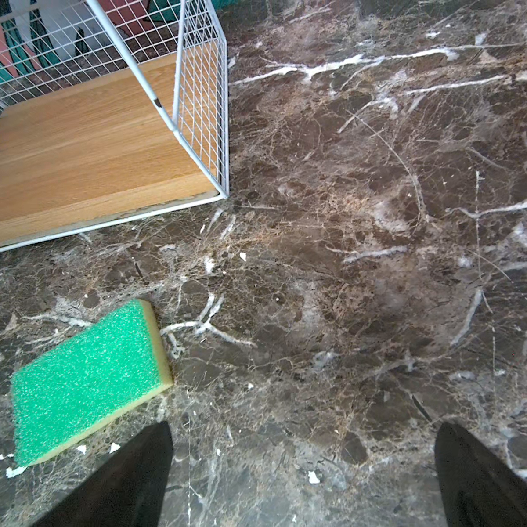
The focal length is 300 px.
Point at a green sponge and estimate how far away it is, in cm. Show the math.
Position in the image: (103, 372)
Opposite edges: (60, 344), (107, 423)
Size in the image = √((107 − 60)² + (423 − 344)²) = 92 px
Real size ≈ 7.3 cm
Distance = focal length × real size ÷ size in the image = 300 × 7.3 ÷ 92 = 23.8 cm
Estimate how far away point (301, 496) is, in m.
0.186
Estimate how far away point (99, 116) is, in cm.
32.8
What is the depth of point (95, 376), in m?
0.222
